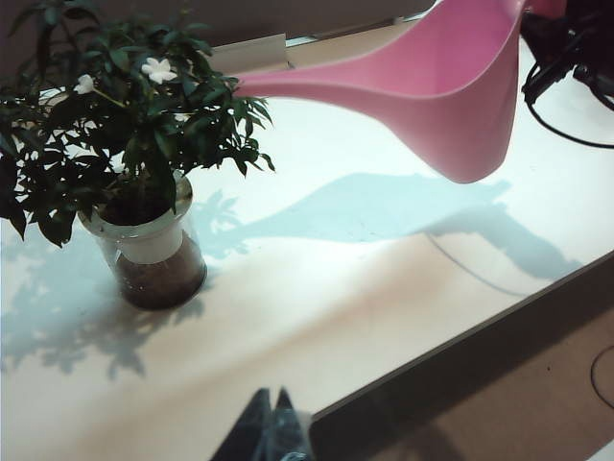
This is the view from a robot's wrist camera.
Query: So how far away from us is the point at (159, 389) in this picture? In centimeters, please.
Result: Approximately 45.7 cm.
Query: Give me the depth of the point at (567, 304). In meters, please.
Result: Approximately 1.330 m.
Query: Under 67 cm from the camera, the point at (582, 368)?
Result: Nope.
